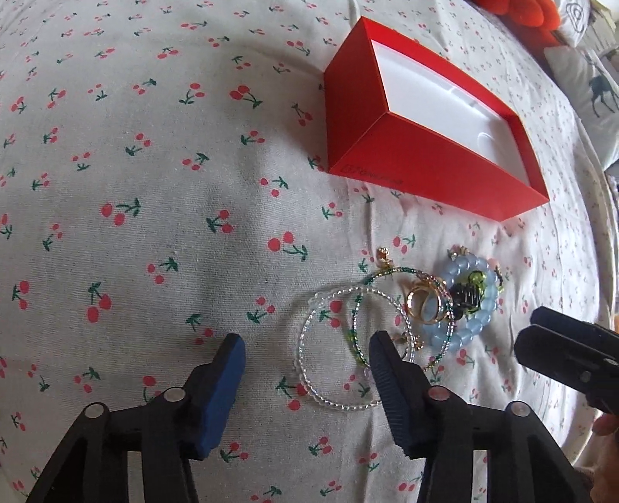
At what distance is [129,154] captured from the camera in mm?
112

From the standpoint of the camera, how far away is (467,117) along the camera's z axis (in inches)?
6.92

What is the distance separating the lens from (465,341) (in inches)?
6.46

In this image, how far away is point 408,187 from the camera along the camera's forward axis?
169 millimetres

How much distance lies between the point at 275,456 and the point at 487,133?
0.27 m

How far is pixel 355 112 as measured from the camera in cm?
13.0

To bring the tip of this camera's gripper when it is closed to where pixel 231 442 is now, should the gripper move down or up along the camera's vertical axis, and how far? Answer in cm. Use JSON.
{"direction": "down", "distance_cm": 4.8}

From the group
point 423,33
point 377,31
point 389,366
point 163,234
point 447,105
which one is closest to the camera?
point 389,366

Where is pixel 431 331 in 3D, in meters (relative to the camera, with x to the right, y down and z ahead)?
(0.075, 0.045, 0.161)

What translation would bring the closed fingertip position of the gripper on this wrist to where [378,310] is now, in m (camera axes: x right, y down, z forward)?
(0.037, -0.007, 0.018)

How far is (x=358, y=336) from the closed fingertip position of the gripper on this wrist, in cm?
2.8

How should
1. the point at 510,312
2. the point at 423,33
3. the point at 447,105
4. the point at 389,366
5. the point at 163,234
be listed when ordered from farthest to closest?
the point at 423,33 > the point at 510,312 > the point at 447,105 > the point at 163,234 > the point at 389,366

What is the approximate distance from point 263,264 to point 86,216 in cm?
9.1

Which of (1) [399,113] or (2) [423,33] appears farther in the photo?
(2) [423,33]

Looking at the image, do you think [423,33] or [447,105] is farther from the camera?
[423,33]

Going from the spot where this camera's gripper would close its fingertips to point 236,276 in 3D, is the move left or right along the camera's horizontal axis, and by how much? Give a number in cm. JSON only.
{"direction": "left", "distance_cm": 3.3}

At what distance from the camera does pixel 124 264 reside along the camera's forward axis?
106 mm

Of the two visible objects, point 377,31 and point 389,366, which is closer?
point 389,366

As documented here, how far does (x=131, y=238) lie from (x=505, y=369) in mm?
262

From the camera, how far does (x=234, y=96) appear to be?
0.446 feet

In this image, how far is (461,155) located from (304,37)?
0.15 metres

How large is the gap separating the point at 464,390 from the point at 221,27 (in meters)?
0.31

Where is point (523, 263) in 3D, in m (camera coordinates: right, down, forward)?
(0.202, 0.004, 0.212)

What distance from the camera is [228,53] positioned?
0.461ft

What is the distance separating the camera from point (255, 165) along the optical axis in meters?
0.13

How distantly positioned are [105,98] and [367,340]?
0.663ft

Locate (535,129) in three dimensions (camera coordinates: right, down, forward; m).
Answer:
(0.366, -0.211, 0.313)
